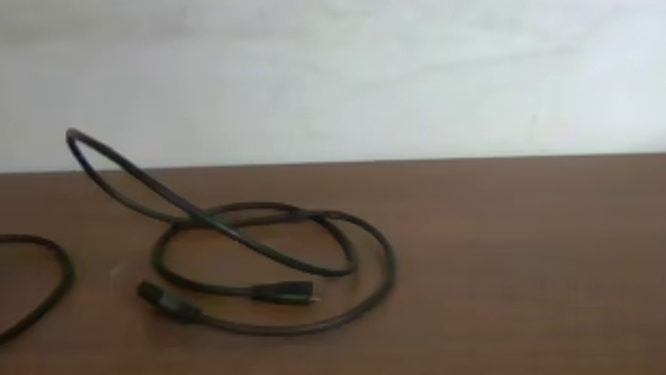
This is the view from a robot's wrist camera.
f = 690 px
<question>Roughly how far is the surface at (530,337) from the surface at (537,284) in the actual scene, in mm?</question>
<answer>58</answer>
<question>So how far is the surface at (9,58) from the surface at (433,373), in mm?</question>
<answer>465</answer>
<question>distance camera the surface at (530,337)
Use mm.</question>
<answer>387</answer>
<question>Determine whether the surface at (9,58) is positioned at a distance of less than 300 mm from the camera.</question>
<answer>nope</answer>
